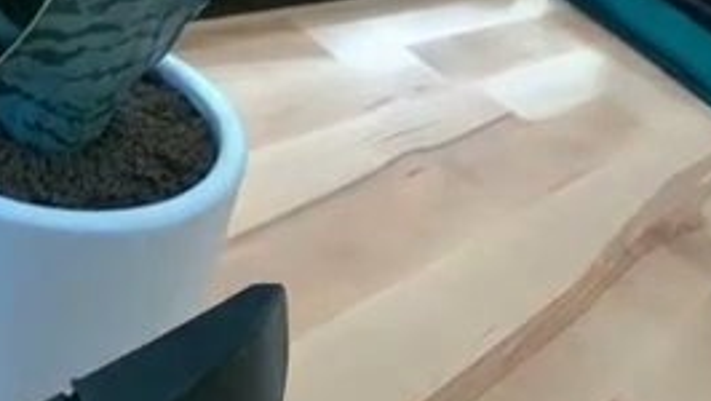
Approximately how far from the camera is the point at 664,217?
448 millimetres

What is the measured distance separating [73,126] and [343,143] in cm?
20.3

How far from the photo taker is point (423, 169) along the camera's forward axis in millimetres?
416

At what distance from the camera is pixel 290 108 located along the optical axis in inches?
16.70

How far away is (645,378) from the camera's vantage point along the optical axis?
345mm

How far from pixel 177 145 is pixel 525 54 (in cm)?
35.4

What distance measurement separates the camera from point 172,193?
0.23 meters

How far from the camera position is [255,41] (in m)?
0.46

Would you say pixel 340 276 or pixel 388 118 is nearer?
pixel 340 276

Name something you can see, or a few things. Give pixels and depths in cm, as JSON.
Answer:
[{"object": "potted plant", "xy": [28, 191], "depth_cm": 21.7}]

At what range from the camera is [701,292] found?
0.40 meters

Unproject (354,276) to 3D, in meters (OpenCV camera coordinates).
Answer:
(0.000, 0.030, 0.343)

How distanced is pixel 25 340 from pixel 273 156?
7.10 inches

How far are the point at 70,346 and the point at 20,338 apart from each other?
1.2 cm

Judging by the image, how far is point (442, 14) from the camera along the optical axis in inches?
22.13

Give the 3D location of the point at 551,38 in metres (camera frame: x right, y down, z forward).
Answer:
(0.136, -0.112, 0.583)

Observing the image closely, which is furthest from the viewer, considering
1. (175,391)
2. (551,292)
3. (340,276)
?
(551,292)

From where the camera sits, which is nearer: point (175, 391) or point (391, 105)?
point (175, 391)
